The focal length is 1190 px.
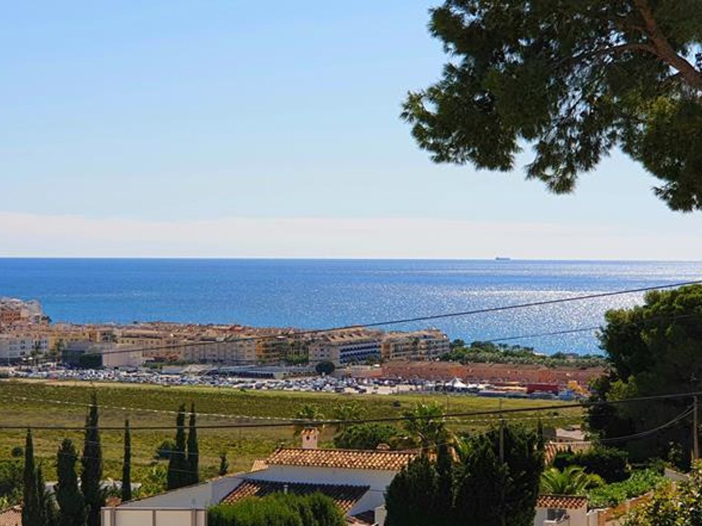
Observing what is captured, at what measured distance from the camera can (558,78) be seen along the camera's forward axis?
8.28 m

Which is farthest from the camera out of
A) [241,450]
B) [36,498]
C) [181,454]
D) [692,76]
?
[241,450]

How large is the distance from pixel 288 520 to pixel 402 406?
157 ft

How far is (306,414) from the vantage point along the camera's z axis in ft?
103

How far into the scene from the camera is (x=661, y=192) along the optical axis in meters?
9.54

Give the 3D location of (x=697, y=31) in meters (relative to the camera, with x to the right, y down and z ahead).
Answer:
(2.12, -1.42, 7.45)

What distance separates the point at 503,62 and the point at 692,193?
2.02 m

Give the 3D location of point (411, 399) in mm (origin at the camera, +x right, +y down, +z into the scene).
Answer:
(3374, 7731, 67620)

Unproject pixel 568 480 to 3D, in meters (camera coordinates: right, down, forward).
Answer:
(3.54, 3.55, 19.71)

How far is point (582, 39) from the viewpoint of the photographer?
8261 millimetres

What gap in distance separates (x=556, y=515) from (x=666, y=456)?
331 inches

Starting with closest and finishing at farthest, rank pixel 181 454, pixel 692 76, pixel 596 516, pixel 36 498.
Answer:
1. pixel 692 76
2. pixel 596 516
3. pixel 36 498
4. pixel 181 454

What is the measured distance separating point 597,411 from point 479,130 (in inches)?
747

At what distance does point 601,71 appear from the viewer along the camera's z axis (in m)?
8.31

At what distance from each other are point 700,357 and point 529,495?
31.2 ft

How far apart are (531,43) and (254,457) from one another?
3619 cm

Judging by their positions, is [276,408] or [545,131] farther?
[276,408]

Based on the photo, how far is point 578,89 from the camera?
8.47m

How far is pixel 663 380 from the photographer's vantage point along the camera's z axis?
80.9 feet

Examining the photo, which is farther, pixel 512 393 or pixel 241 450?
pixel 512 393

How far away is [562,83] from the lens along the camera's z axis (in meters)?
8.30

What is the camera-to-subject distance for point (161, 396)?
7127cm

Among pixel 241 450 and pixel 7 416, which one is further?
pixel 7 416
